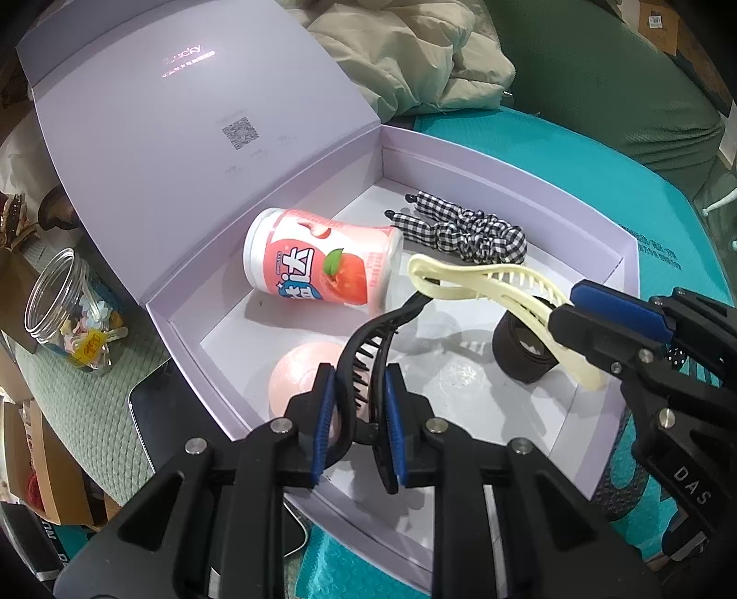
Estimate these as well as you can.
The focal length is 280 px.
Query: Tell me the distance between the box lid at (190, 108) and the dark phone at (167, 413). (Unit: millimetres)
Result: 194 mm
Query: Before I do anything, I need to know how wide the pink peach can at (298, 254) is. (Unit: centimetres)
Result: 4.4 cm
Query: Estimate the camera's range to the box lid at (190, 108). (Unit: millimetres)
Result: 126 mm
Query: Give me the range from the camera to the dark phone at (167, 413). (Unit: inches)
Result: 5.4 in
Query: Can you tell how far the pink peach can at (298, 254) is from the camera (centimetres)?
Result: 14.2 cm
